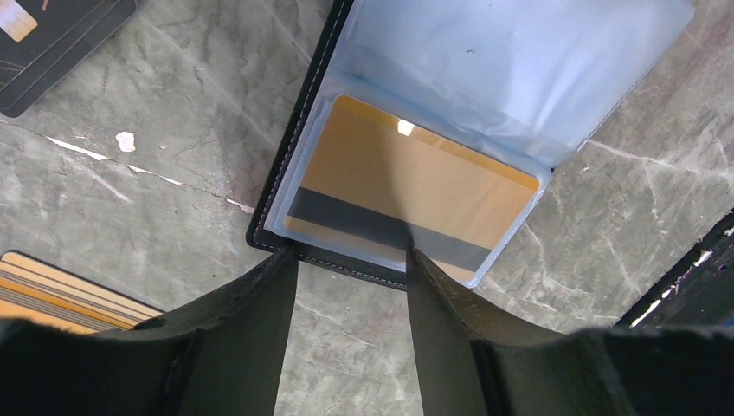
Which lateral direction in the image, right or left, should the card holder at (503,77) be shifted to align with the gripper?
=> left
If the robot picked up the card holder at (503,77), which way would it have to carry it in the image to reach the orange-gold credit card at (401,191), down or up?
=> down
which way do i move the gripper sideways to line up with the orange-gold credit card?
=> right
